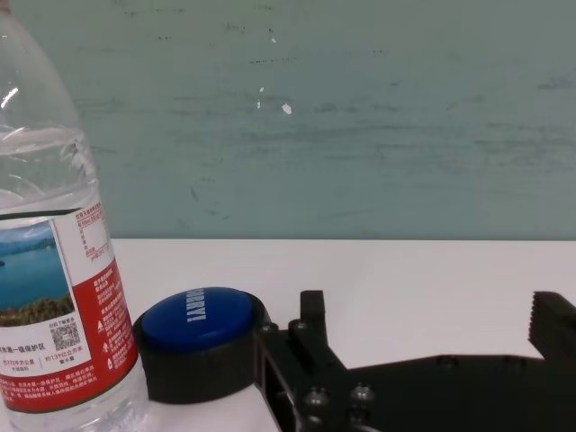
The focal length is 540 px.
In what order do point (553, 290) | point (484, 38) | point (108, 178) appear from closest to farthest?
point (553, 290) → point (484, 38) → point (108, 178)

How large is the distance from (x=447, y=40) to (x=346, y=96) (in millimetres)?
90

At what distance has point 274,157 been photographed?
503 millimetres

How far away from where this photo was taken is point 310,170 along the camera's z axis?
1.630 feet

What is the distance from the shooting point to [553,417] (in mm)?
103

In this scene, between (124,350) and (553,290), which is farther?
(553,290)

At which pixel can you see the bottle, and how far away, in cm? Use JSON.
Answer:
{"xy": [54, 269], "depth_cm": 22.4}

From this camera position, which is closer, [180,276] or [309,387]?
[309,387]

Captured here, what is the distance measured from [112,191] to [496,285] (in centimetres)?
38.2

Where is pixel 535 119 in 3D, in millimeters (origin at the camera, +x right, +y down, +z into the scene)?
(188, -82, 431)

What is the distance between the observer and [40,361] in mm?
230

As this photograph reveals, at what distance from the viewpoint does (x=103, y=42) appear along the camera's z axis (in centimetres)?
51.1

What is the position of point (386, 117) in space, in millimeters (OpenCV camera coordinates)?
(77, -90, 462)

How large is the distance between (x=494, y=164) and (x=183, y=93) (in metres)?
0.283

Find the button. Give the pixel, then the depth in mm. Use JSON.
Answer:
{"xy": [199, 316], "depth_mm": 307}

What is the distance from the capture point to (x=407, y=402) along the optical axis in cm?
10.7

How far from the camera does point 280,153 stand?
0.499m

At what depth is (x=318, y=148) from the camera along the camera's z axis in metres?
0.488

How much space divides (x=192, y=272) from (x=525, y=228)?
0.936 feet
